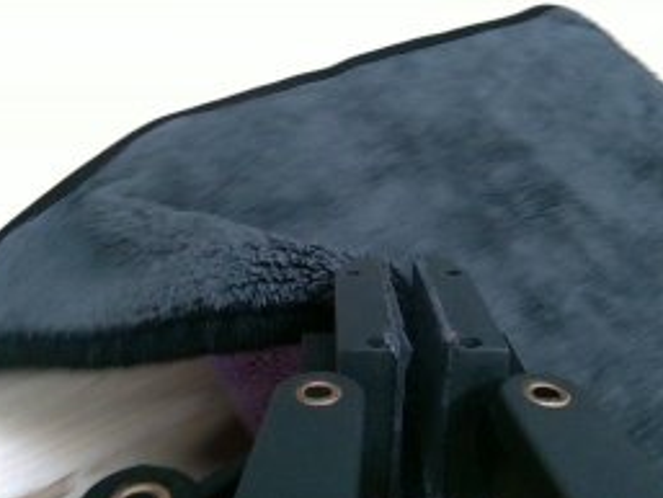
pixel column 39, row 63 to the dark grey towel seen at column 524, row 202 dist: 8.3 inches
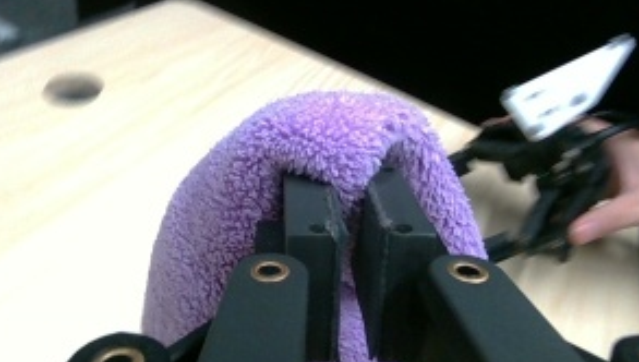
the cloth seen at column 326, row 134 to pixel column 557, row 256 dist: 12.4 inches
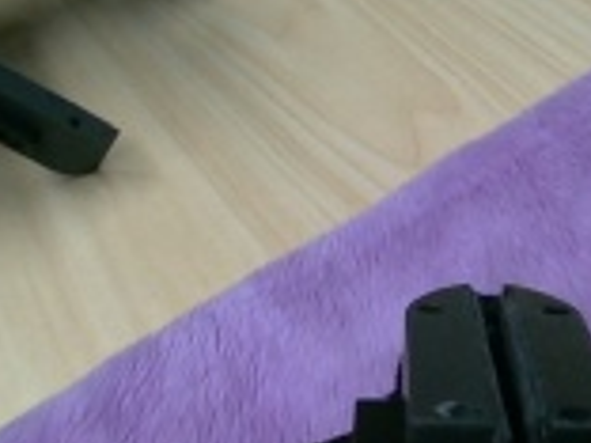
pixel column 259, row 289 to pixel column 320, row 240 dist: 0.8 inches
